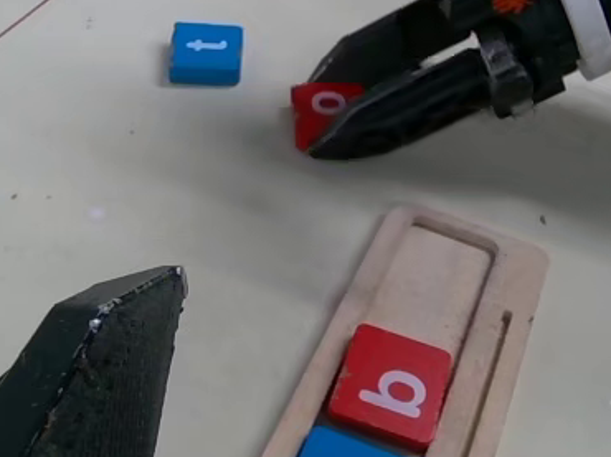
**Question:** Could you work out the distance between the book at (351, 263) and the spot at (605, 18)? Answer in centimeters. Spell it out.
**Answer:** Book not found

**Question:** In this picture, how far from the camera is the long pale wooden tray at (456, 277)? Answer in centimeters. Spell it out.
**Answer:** Twenty-two centimetres

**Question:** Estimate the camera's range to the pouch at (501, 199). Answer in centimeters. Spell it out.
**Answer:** Not found

